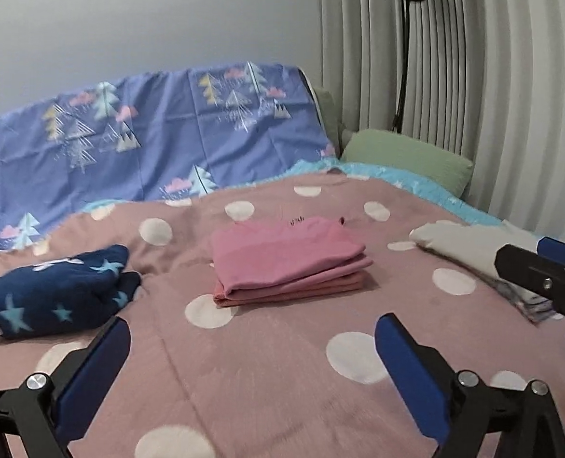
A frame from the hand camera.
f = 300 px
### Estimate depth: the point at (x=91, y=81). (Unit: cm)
85.0 cm

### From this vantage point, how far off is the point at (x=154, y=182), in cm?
88.2 cm

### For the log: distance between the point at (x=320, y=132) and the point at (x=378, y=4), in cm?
70.5 cm

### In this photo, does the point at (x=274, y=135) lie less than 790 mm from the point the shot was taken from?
nope

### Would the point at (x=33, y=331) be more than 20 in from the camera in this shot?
nope

